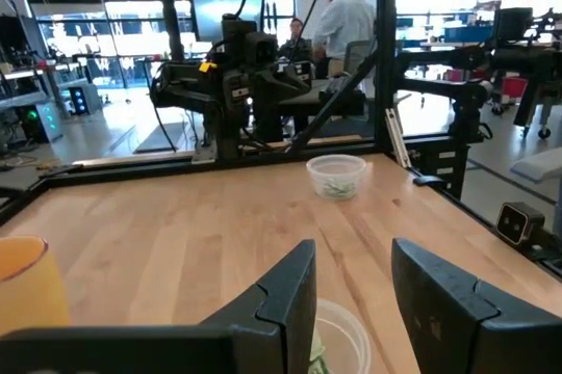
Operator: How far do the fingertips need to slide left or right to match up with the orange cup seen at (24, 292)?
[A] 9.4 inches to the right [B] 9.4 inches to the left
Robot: [B]
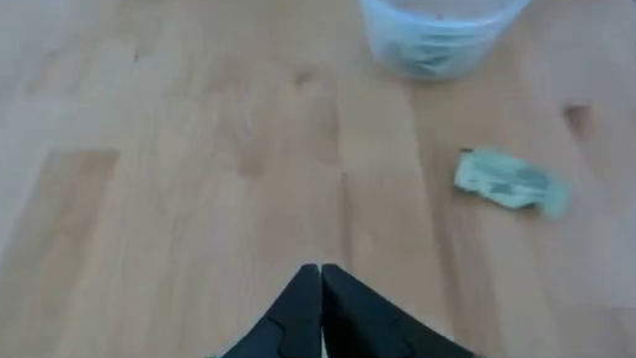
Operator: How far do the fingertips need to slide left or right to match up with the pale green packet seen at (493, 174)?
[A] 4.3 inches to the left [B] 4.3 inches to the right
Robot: [B]
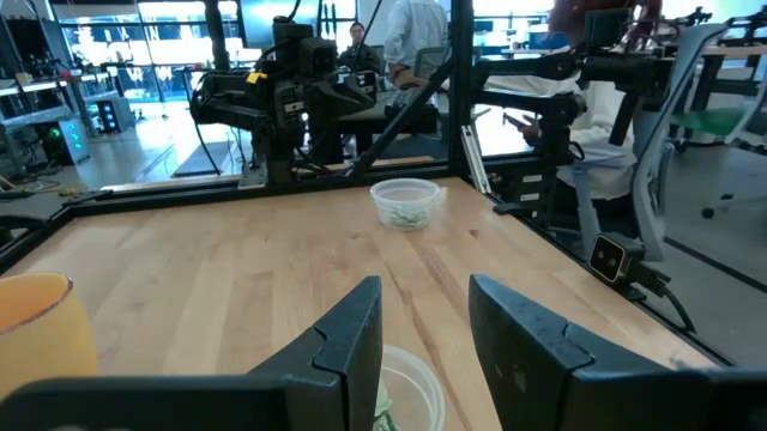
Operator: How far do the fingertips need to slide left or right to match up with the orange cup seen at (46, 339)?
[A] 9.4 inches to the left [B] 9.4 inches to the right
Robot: [A]
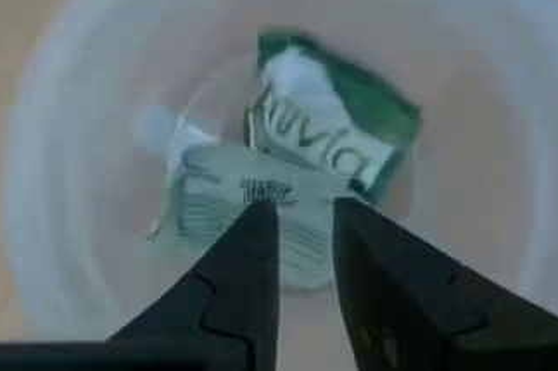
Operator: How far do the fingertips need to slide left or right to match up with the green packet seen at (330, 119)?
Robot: 0.4 inches to the right.
